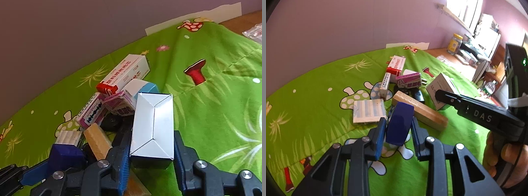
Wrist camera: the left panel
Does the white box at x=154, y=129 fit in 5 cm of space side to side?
Yes

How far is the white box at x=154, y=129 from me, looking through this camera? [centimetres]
10.0

